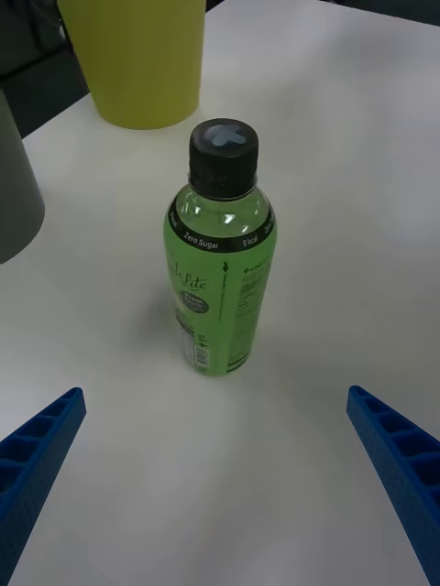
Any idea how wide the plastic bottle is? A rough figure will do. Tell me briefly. Somewhere near 60 millimetres.
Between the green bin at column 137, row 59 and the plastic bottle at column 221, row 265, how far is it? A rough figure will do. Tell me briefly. Approximately 379 millimetres.
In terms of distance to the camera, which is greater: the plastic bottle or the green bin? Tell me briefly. The green bin is farther.
